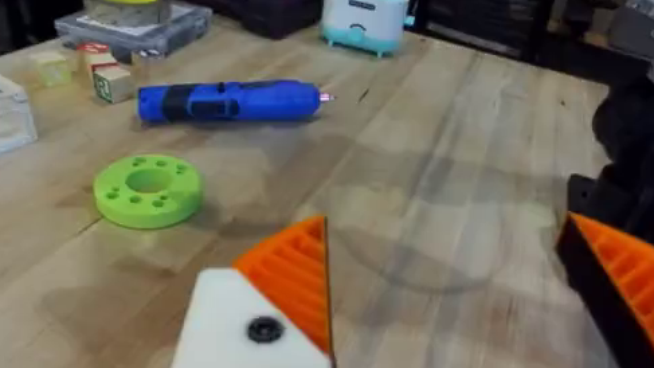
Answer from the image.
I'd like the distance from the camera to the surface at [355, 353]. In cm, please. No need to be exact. 33 cm from the camera.
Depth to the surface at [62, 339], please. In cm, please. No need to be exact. I'd estimate 31 cm.
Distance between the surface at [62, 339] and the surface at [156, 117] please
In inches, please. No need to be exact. It's about 11 in.
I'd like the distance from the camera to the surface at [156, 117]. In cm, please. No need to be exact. 53 cm.
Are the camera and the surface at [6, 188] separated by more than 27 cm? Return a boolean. True
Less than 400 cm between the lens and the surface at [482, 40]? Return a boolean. True
